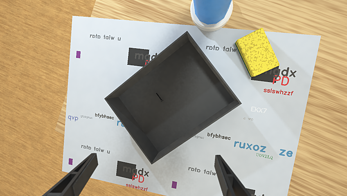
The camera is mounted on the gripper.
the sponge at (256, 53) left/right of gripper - right
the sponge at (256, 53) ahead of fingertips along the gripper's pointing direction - 24.9 cm
